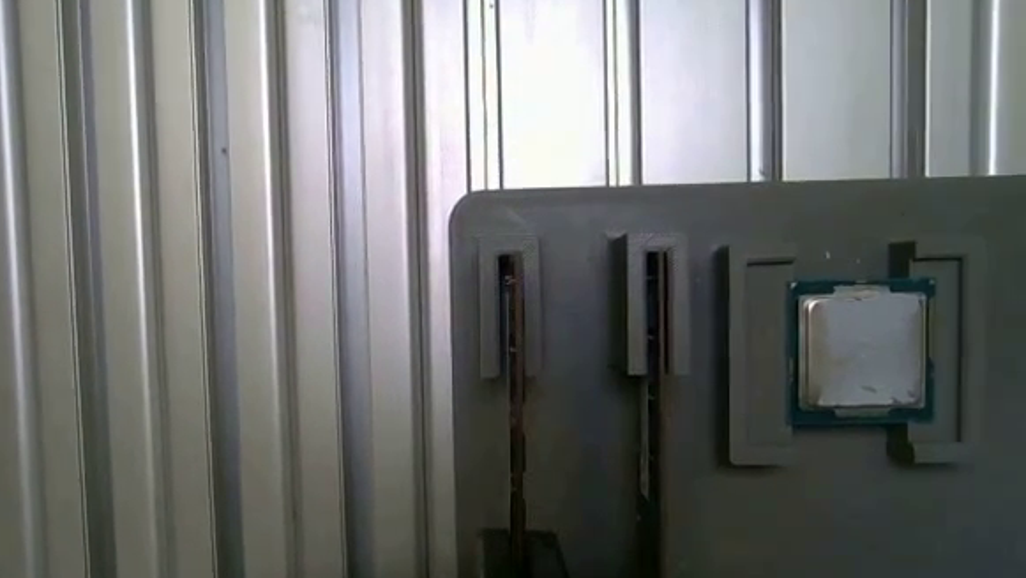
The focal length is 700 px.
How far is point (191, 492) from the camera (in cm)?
20.6
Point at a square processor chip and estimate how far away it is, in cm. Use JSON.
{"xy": [860, 365], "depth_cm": 17.6}
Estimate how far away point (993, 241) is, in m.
0.182
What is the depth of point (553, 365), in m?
0.189
